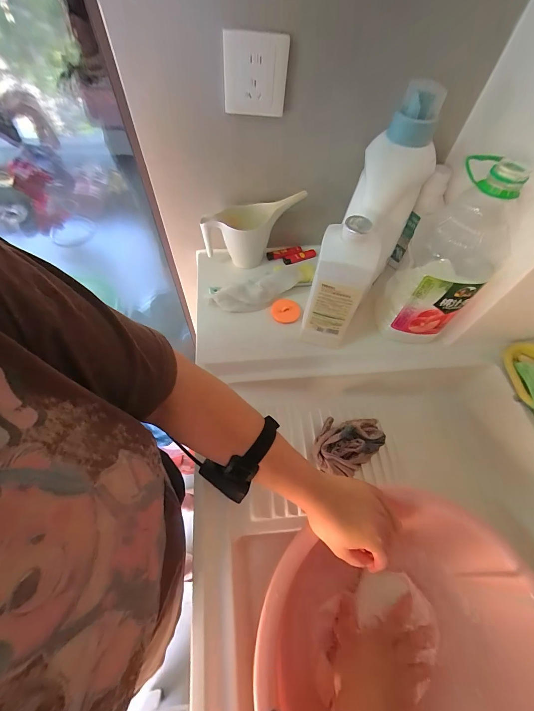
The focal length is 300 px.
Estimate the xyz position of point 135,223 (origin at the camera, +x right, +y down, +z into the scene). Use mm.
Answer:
(-904, -914, 2063)

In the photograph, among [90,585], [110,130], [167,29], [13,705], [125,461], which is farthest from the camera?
[110,130]

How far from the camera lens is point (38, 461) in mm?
181

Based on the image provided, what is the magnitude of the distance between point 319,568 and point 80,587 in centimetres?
38.1

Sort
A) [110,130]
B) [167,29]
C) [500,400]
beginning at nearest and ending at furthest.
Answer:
[167,29]
[500,400]
[110,130]

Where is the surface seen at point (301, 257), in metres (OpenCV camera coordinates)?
(0.076, -0.217, 0.661)

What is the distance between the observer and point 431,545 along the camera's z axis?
0.499m

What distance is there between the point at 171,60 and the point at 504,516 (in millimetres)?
769

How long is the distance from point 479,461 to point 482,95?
58.6 centimetres

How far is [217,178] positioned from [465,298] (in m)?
0.469

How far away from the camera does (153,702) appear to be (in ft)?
3.252

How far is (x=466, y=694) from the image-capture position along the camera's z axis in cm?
41.0

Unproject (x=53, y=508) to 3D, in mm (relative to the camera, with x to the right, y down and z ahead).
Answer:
(-129, 92, 181)

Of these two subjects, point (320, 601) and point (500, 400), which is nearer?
point (320, 601)

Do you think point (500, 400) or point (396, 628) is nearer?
point (396, 628)

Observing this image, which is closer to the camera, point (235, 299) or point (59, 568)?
point (59, 568)

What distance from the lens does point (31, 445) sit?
7.09 inches

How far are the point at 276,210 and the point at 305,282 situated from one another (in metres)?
0.149

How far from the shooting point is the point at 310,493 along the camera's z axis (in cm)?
36.9

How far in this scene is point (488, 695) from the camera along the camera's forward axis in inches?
15.90

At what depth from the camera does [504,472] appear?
20.11 inches

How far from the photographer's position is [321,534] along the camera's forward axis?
376 mm

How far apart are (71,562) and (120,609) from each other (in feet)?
0.182
